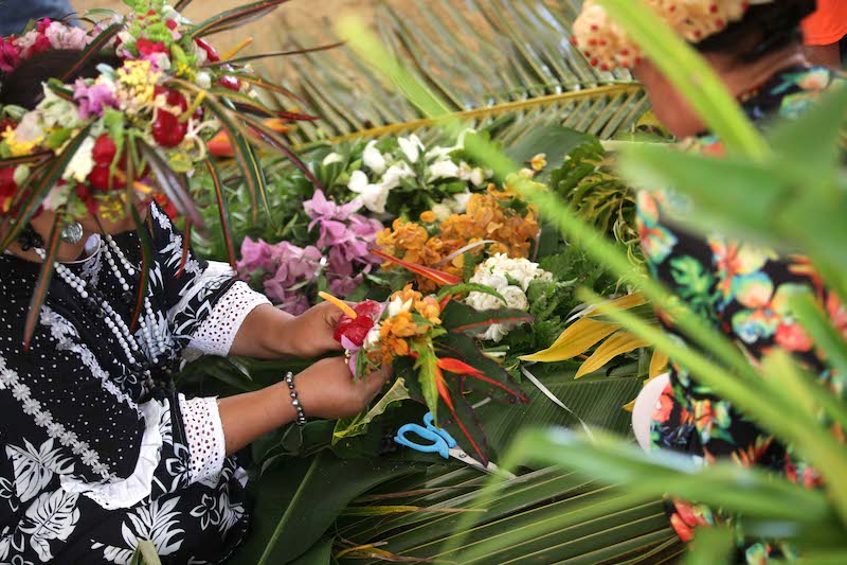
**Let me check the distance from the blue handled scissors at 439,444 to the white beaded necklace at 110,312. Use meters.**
~0.51 m

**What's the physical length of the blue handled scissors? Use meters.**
~0.18 m

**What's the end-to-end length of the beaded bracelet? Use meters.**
~0.08 m

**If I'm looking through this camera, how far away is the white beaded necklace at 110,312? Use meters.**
~1.84 m

